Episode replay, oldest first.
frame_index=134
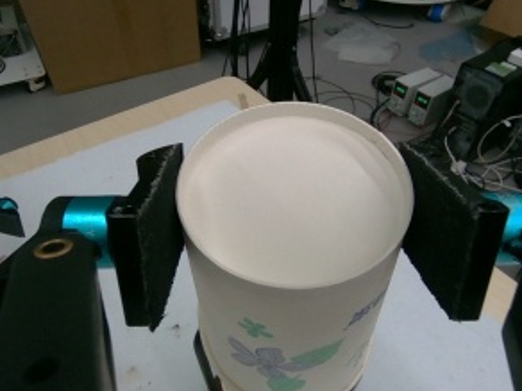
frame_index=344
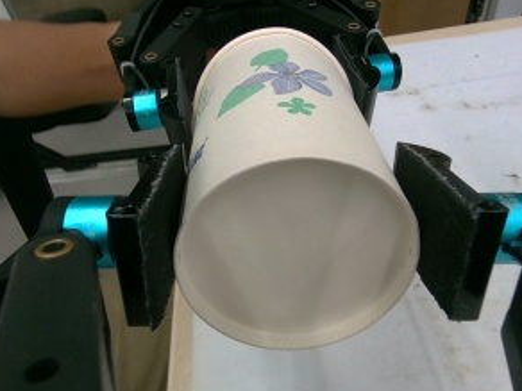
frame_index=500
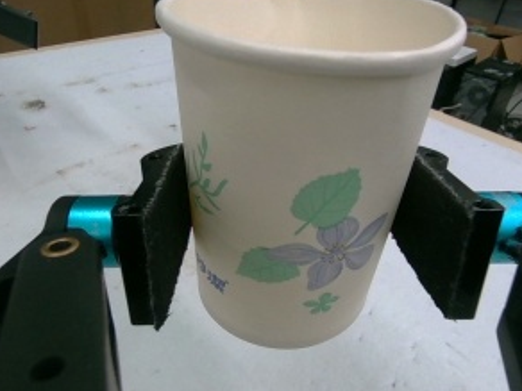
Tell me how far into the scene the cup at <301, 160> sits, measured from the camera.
Around 2.8in
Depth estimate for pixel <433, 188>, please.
Around 3.4in
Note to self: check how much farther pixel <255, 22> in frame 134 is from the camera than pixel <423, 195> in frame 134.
Around 77.3in
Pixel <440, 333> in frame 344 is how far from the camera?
Around 8.6in
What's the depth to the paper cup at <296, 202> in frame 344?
Around 3.1in
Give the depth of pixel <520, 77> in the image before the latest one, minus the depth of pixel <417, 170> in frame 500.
13.4in
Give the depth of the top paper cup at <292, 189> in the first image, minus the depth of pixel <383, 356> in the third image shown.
-4.4in
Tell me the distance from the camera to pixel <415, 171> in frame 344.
Around 3.8in
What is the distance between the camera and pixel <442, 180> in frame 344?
Around 3.3in
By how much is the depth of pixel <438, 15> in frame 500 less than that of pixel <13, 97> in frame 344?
10.3in
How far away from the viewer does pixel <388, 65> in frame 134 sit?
Around 82.9in
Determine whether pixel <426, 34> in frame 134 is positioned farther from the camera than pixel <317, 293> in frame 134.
Yep
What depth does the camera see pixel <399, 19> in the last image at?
Around 3.7in
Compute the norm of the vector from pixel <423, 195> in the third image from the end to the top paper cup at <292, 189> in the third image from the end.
Around 1.2in
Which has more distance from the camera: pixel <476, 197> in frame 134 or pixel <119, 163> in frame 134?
Pixel <119, 163> in frame 134
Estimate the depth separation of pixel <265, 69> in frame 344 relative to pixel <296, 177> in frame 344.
Around 1.2in
